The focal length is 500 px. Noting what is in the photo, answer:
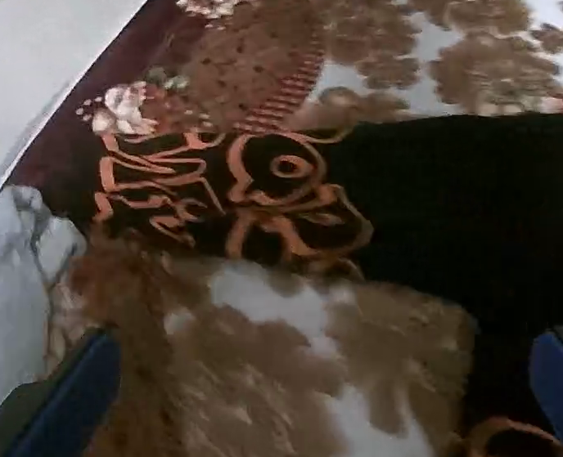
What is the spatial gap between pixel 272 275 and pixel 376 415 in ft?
0.559

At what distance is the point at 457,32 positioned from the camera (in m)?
0.685

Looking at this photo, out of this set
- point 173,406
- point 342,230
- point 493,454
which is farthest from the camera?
point 342,230

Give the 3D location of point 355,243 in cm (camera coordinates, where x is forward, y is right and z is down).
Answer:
(48.9, 7.2, 1.5)

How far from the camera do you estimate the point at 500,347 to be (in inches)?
16.48

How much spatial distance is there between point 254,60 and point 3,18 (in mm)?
366

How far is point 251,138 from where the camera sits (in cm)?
58.9

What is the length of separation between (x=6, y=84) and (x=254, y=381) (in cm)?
50.9

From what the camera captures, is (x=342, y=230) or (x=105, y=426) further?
(x=342, y=230)

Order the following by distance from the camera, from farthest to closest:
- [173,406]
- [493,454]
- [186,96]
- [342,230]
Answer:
[186,96]
[342,230]
[173,406]
[493,454]

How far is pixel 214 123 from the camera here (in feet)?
1.994

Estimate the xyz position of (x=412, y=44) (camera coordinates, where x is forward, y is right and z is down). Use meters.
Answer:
(0.675, 0.186, -0.265)

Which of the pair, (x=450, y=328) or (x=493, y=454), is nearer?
(x=493, y=454)

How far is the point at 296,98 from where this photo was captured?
628 mm

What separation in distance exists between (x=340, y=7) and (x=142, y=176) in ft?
1.350

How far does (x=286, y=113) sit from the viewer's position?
2.018 ft

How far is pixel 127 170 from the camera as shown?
21.52 inches

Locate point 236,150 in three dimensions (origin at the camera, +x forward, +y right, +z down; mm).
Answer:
(581, -52, -91)

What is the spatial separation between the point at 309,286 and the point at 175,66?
1.230ft

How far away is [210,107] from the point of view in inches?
24.55

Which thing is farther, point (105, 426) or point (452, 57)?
point (452, 57)

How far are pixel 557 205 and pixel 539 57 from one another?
0.938ft

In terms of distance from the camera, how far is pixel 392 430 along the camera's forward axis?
40.4 cm
